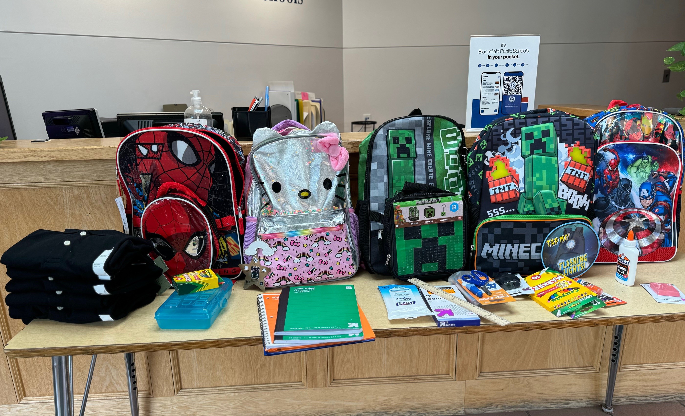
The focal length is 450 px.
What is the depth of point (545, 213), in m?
1.108
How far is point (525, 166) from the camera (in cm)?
110.6
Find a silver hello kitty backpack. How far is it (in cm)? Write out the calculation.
Location: (300, 205)
Edge pixels: (291, 120), (309, 283)
Size in the image = √((309 − 291)² + (283 − 120)²) = 164 px
True size ≈ 40.4 cm
Distance from the camera = focal length × true size / size in the image = 450 × 40.4 / 164 = 110.9 cm
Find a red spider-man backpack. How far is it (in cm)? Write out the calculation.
Location: (185, 194)
Edge pixels: (155, 127), (222, 275)
Size in the image = √((222 − 155)² + (275 − 127)²) = 162 px
True size ≈ 39.2 cm
Distance from the camera = focal length × true size / size in the image = 450 × 39.2 / 162 = 108.9 cm
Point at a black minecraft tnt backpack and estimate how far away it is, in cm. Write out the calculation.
Location: (527, 185)
Edge pixels: (487, 270), (562, 111)
Size in the image = √((562 − 487)² + (270 − 111)²) = 176 px
True size ≈ 43.2 cm
Distance from the camera = focal length × true size / size in the image = 450 × 43.2 / 176 = 110.5 cm
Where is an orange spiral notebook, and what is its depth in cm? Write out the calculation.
Location: (270, 326)
Edge pixels: (259, 322), (375, 338)
Size in the image = √((375 − 259)² + (338 − 322)²) = 117 px
True size ≈ 24.5 cm
Distance from the camera = focal length × true size / size in the image = 450 × 24.5 / 117 = 94.2 cm
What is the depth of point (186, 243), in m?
1.103
